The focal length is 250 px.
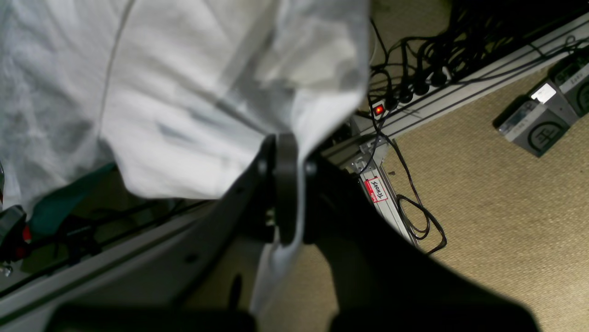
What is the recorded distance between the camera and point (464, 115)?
656 mm

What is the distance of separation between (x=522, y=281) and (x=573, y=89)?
0.500 metres

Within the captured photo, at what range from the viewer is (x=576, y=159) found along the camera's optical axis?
22.24 inches

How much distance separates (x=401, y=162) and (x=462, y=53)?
12.55 inches

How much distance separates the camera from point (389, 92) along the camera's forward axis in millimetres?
720

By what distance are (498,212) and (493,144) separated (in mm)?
184

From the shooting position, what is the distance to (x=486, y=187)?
2.196 ft

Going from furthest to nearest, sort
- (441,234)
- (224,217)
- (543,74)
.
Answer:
(441,234), (543,74), (224,217)

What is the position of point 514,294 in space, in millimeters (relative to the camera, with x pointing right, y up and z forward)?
(611, -357, 692)

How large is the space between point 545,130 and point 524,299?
465 millimetres

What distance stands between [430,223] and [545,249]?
26.5 cm

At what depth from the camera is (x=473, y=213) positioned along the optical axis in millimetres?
698

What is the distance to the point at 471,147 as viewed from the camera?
26.19 inches

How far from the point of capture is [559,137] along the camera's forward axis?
0.553 m

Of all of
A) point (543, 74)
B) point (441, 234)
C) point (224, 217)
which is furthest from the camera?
point (441, 234)

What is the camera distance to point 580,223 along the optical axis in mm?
587

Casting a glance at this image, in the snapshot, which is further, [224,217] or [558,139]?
[558,139]

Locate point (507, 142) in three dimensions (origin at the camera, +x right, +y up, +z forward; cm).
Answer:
(53.0, 6.0, 62.4)

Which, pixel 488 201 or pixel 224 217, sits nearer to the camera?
pixel 224 217

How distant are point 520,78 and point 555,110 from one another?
0.102 m

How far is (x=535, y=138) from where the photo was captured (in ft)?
1.875

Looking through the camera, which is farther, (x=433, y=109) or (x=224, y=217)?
(x=433, y=109)

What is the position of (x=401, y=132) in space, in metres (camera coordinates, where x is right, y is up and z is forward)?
(0.301, 0.097, 0.711)
